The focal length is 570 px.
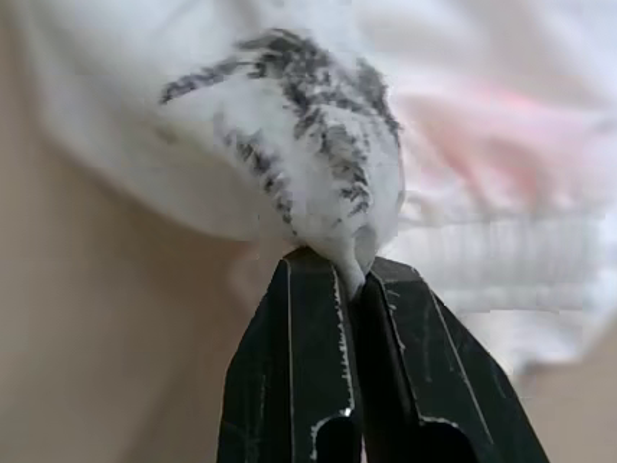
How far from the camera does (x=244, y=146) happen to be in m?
0.079

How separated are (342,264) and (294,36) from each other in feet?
0.109

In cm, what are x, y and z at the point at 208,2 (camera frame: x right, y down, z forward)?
(-1.7, -3.8, 9.5)

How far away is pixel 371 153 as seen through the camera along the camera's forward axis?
77mm

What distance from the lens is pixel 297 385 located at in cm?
6.2

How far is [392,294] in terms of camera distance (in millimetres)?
74

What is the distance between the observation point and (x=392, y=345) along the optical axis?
0.068m

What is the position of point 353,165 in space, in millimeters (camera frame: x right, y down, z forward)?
(6, -9, 76)

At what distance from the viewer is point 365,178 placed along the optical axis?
0.252 ft

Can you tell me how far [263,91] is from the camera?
0.079 m

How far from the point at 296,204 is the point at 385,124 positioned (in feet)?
0.055

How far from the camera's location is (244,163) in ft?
0.260

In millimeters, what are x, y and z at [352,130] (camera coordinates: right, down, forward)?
(6, -14, 77)

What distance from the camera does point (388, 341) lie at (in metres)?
0.069
